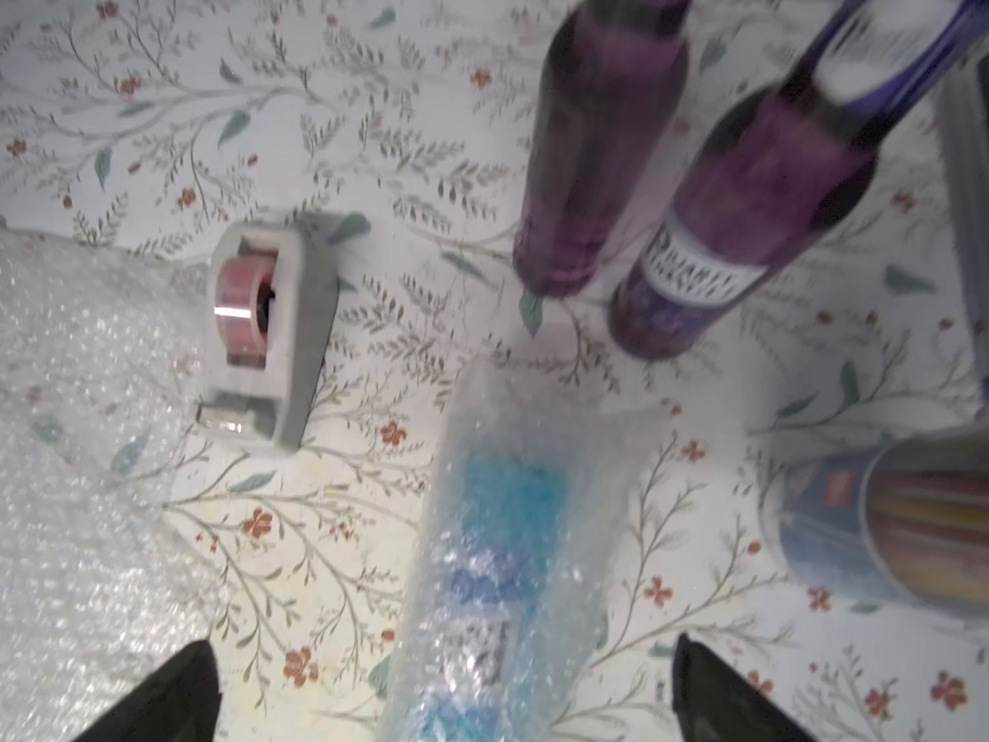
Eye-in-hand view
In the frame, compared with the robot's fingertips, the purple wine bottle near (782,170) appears higher.
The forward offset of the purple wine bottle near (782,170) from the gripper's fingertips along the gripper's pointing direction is 10.0 cm.
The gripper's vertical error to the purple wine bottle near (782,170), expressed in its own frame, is 8.4 cm up.
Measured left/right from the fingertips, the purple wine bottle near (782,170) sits 10.3 cm right.
